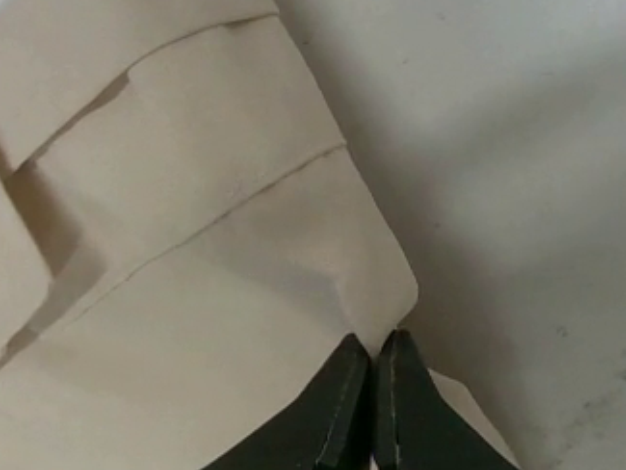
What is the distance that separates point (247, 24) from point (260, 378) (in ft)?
0.27

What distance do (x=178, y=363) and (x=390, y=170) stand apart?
74 millimetres

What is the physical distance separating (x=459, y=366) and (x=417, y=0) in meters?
0.09

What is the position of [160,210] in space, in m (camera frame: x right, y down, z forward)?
(-0.033, -0.005, 0.173)

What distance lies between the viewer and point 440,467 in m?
0.08

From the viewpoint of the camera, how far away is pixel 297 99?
16.0 cm

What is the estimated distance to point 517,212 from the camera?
16.2 cm

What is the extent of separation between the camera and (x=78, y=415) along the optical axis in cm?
23.3

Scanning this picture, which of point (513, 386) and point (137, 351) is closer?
point (513, 386)

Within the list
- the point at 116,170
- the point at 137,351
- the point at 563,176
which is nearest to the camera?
the point at 563,176

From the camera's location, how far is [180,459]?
0.22m

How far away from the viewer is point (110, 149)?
17.4 centimetres

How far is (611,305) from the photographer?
0.518 feet

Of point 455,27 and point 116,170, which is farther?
point 116,170

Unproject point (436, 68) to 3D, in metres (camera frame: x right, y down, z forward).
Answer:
(0.026, -0.035, 0.160)

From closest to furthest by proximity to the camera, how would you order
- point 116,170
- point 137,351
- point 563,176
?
point 563,176 → point 116,170 → point 137,351

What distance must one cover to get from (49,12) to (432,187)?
3.52 inches

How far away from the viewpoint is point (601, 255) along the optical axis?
15.5 centimetres

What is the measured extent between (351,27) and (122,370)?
0.361 ft

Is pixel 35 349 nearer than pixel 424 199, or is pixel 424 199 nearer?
pixel 424 199

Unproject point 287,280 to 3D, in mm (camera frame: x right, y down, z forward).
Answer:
(-5, 10, 165)

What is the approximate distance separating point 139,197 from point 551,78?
0.09 m

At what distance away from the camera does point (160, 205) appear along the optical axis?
172mm
